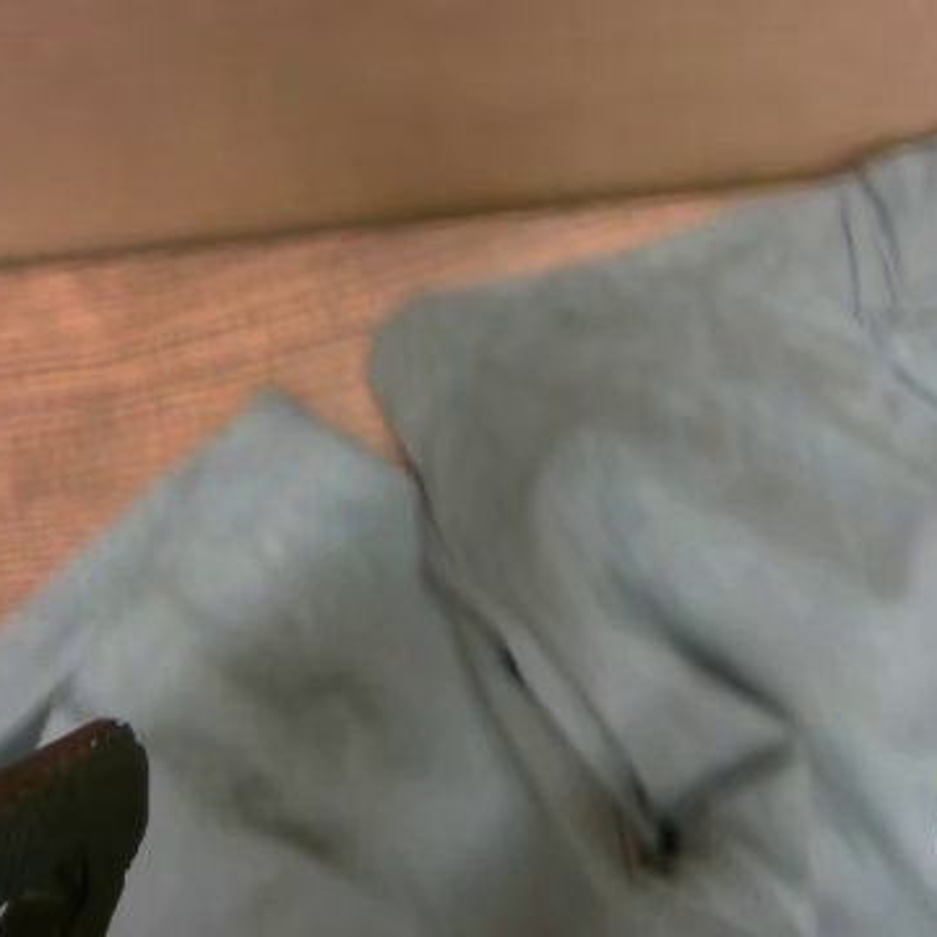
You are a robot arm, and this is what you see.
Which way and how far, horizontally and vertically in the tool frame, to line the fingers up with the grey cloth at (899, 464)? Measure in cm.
Right by 11.1 cm, down by 4.5 cm

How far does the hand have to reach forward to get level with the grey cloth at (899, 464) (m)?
Approx. 0.173 m

